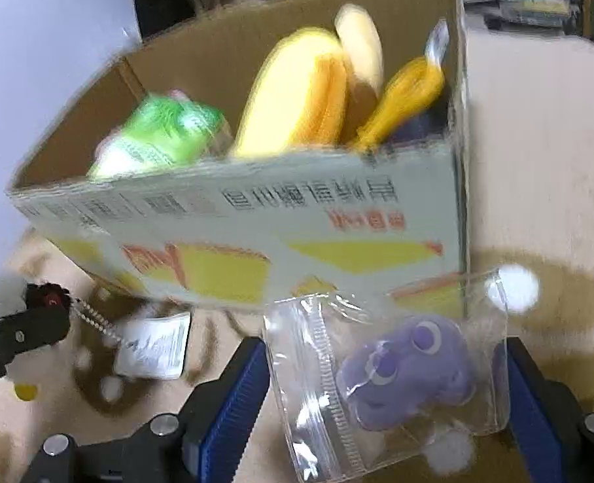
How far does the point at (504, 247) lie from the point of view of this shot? Approximately 19.9 cm.
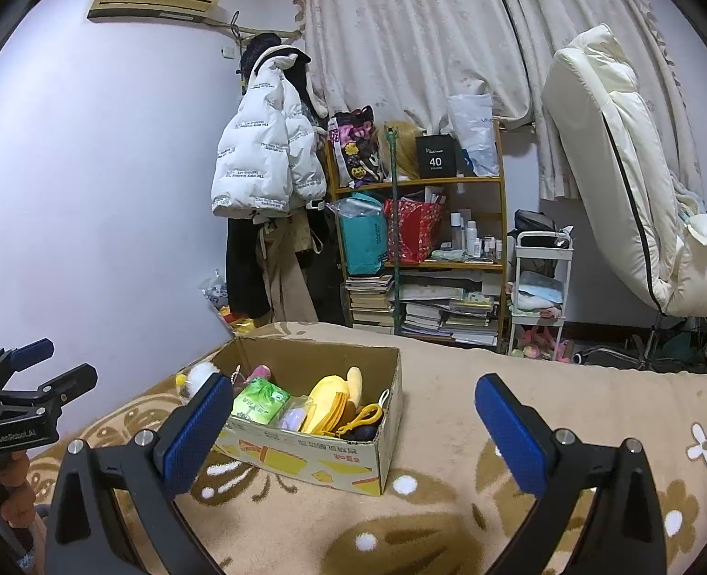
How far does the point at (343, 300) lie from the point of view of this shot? Approximately 132.5 cm.
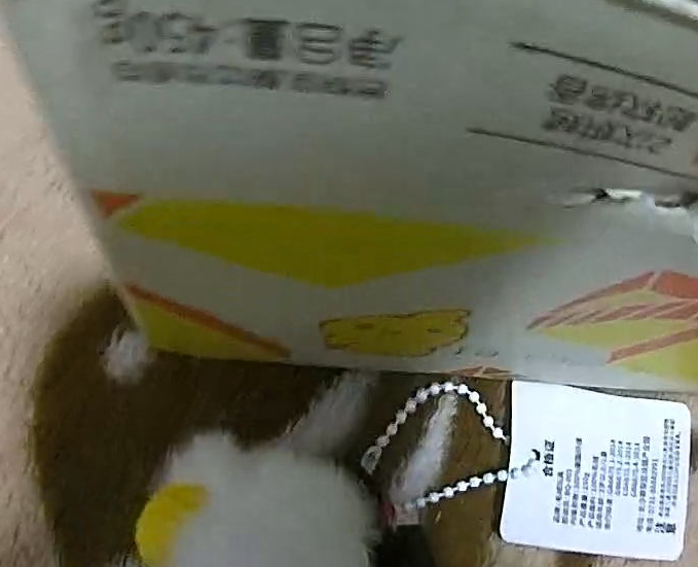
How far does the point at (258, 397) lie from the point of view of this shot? Approximately 13.8 cm.
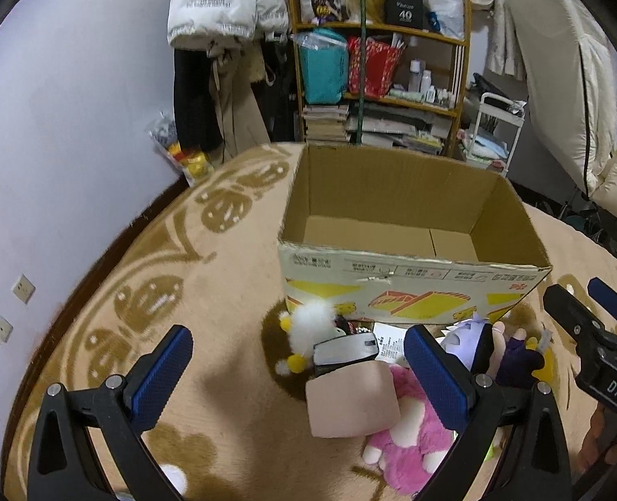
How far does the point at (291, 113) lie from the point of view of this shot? Approximately 103.1 cm.
